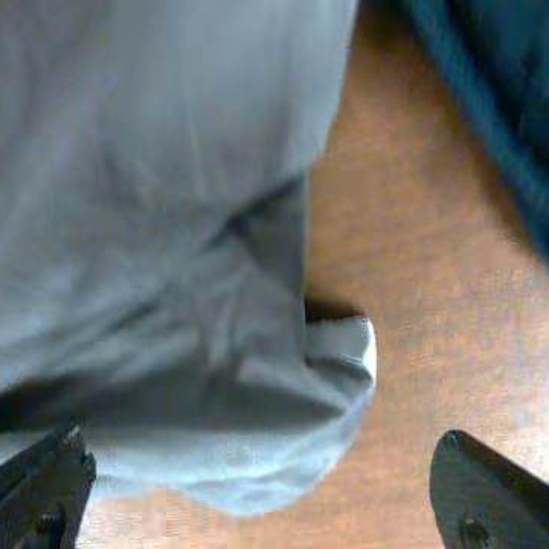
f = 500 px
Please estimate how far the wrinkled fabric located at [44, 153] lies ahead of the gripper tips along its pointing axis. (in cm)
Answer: 13.0 centimeters.
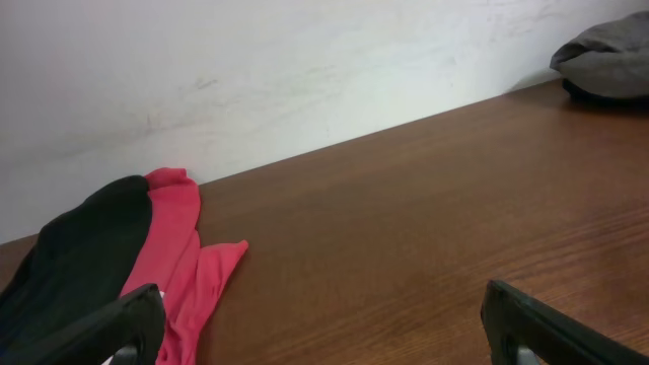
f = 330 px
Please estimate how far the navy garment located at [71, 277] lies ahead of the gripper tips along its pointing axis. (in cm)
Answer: 23.1 centimeters.
